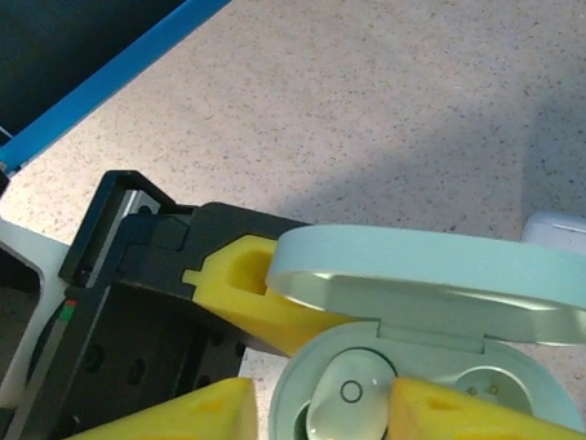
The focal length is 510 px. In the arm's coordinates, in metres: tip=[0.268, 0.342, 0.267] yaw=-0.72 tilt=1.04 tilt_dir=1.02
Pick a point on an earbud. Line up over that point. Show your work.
Earbud: pixel (345, 398)
Spot straight below the gripper: (327, 408)
Gap right in the picture: about 0.004 m
Gap up in the picture: about 0.001 m
Picture right, in the arm's axes = (cos(yaw), sin(yaw)) = (cos(-0.72), sin(-0.72)) = (0.752, -0.659)
Picture up, in the arm's axes = (-sin(yaw), cos(yaw)) = (0.659, 0.752)
Move = gap right * picture right + gap up * picture up = 0.004 * (0.752, -0.659) + 0.001 * (0.659, 0.752) = (0.004, -0.002) m
New position = tip + move = (0.268, 0.342) + (0.004, -0.002) = (0.272, 0.340) m
Distance to move = sqrt(0.004^2 + (-0.002)^2) = 0.004 m
Lined up to begin with (within 0.02 m)? 0.004 < 0.02, so yes
